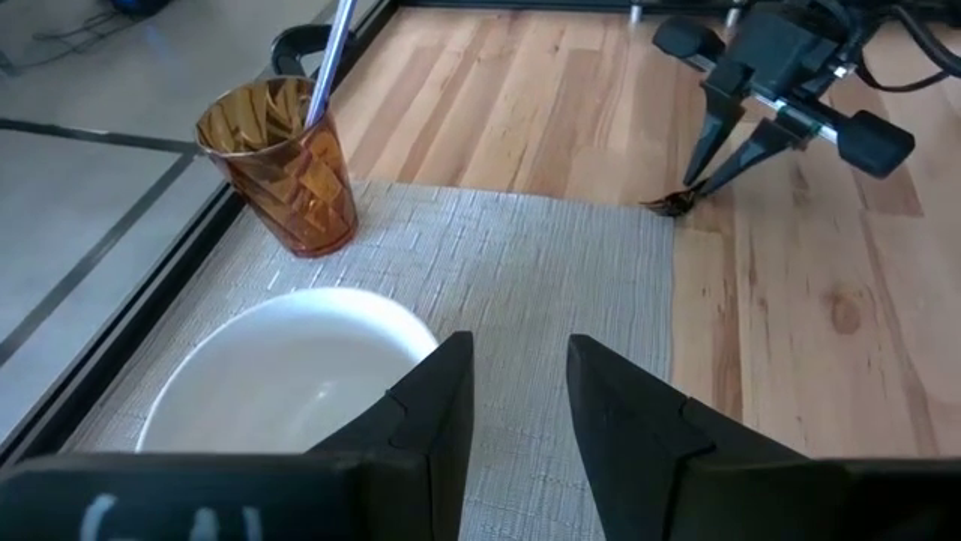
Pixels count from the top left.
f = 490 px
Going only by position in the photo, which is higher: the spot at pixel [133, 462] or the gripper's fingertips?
The gripper's fingertips are higher in the photo.
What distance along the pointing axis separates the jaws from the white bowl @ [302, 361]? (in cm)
16.1 centimeters forward.
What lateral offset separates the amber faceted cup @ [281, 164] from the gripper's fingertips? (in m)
0.142 meters left to line up with the amber faceted cup @ [281, 164].
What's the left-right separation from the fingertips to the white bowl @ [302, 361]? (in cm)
Roughly 12.0 centimeters left.
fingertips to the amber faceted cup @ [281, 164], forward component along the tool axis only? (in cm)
Something like 22.1 centimeters.
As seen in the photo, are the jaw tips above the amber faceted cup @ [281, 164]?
No.
